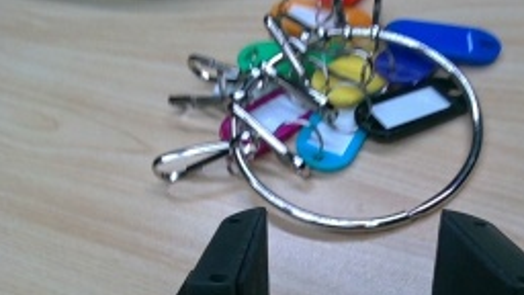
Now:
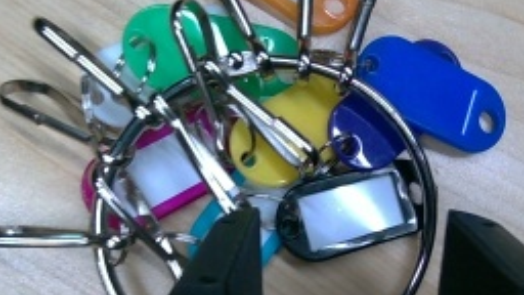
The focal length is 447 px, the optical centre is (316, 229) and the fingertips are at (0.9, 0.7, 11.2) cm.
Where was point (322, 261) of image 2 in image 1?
[399, 140]
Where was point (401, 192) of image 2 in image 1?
[443, 93]
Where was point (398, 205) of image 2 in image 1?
[443, 99]
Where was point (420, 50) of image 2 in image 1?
[422, 18]
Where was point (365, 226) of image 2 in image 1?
[423, 113]
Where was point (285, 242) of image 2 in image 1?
[368, 132]
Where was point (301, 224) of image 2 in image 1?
[376, 120]
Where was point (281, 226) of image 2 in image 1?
[361, 121]
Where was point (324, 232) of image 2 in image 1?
[394, 121]
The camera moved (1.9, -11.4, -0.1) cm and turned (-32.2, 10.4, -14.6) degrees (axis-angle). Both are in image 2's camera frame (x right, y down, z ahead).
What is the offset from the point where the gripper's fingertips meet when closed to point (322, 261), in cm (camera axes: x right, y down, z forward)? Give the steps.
In image 1: (399, 140)
Lens distortion: small
With the camera's turn undone = (399, 140) rotated by (32.2, -10.4, 14.6) degrees = (393, -159)
Parallax in y = -159 - 261 = -420 px
Pixels from centre = -159 - 229 = -388 px
Depth = (focal length * move down - pixels from centre * move ahead) / parallax = (447 * (-11.4) - (-388) * (-0.1)) / (-420) = (-5095.8 - 38.8) / (-420) = -5134.6 / (-420) = 12.2 cm
Right of the camera = (x - centre x) * depth / focal length = (322 - 316) * 12.2 / 447 = 0.2 cm
Down from the camera = (y - centre y) * depth / focal length = (261 - 229) * 12.2 / 447 = 0.9 cm
Offset = (right, down, depth) - fingertips = (0.2, 0.9, 12.2) - (0.9, 0.7, 11.2) = (-0.7, 0.2, 1.0) cm
Is that point where the fingertips would close? maybe
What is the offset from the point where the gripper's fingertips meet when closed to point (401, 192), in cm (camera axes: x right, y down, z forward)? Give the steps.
In image 1: (443, 93)
Lens distortion: small
With the camera's turn undone = (443, 93) rotated by (32.2, -10.4, 14.6) degrees = (470, -215)
Parallax in y = -215 - 192 = -407 px
Pixels from centre = -215 - 229 = -444 px
Depth = (focal length * move down - pixels from centre * move ahead) / parallax = (447 * (-11.4) - (-444) * (-0.1)) / (-407) = (-5095.8 - 44.4) / (-407) = -5140.2 / (-407) = 12.6 cm
Right of the camera = (x - centre x) * depth / focal length = (401 - 316) * 12.6 / 447 = 2.4 cm
Down from the camera = (y - centre y) * depth / focal length = (192 - 229) * 12.6 / 447 = -1.0 cm
Offset = (right, down, depth) - fingertips = (2.4, -1.0, 12.6) - (0.9, 0.7, 11.2) = (1.5, -1.7, 1.4) cm
Is that point where the fingertips would close? no
